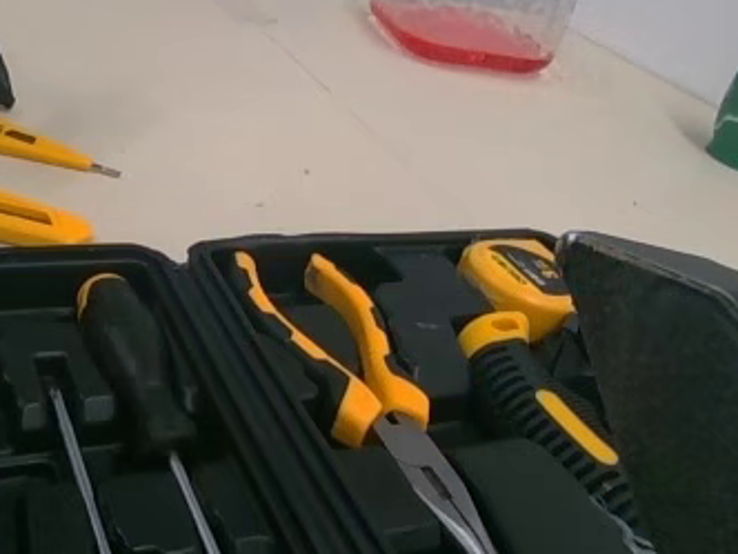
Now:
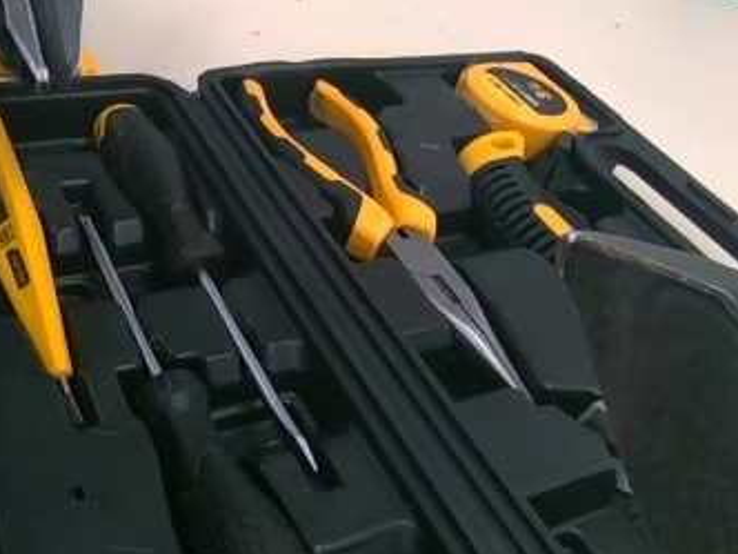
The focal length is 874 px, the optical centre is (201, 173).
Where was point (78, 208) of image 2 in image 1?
[50, 381]
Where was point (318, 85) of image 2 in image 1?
[314, 259]
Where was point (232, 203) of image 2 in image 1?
[210, 380]
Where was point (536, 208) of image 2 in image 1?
[539, 394]
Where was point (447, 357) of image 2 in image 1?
out of view
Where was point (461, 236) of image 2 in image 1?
[456, 424]
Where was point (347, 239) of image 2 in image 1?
[332, 424]
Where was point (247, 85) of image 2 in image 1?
[239, 258]
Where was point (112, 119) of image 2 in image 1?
[95, 288]
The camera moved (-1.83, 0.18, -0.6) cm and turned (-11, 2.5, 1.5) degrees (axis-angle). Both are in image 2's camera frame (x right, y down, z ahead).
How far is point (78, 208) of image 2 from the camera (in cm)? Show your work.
In image 1: (50, 381)
Lens distortion: small
With the camera's turn undone = (50, 381) rotated by (11, -2.5, -1.5) degrees = (18, 215)
Disparity in x = 18 - 78 = -60 px
Pixels from centre = 18 - 201 = -183 px
Depth = (focal length * move right - pixels from centre * move ahead) / disparity = (874 * (-1.83) - (-183) * (-0.6)) / (-60) = (-1599.42 - 109.8) / (-60) = -1709.22 / (-60) = 28.5 cm
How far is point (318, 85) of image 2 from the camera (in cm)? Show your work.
In image 1: (314, 259)
Lens distortion: small
With the camera's turn undone = (314, 259) rotated by (11, -2.5, -1.5) degrees = (275, 88)
Disparity in x = 275 - 318 = -43 px
Pixels from centre = 275 - 201 = 74 px
Depth = (focal length * move right - pixels from centre * move ahead) / disparity = (874 * (-1.83) - 74 * (-0.6)) / (-43) = (-1599.42 - (-44.4)) / (-43) = -1555.02 / (-43) = 36.2 cm
